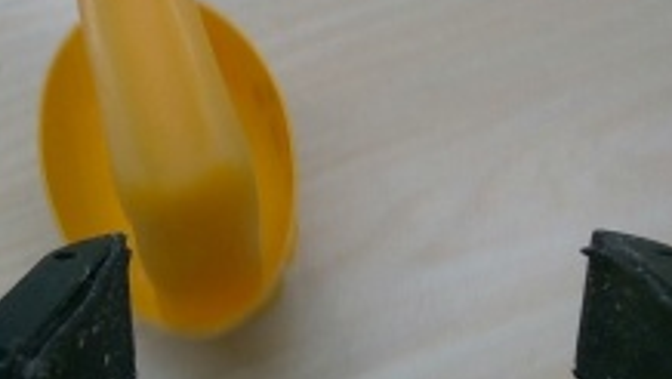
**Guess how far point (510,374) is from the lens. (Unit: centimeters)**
Roughly 22.9 cm.

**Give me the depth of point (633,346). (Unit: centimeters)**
Roughly 8.8 cm.

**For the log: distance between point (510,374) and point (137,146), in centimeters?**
Roughly 15.1 cm.

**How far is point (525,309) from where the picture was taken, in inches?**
Roughly 9.5 in.

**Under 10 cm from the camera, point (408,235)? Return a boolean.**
False

